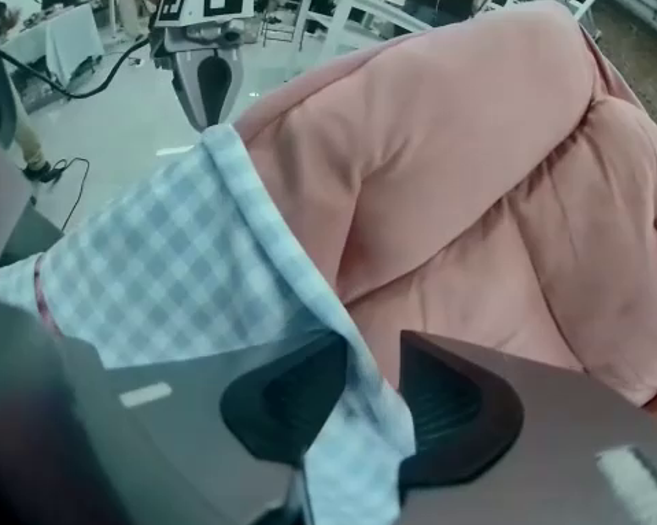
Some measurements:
camera range to the spot at column 368, row 125 ... 96 mm
the spot at column 531, row 320 ↔ the spot at column 357, row 222 distance ... 208 mm
farthest of the spot at column 461, row 303 and the spot at column 318, row 176 ... The spot at column 461, row 303
the spot at column 416, row 313 vs the spot at column 357, row 222 depth delta ... 67 mm
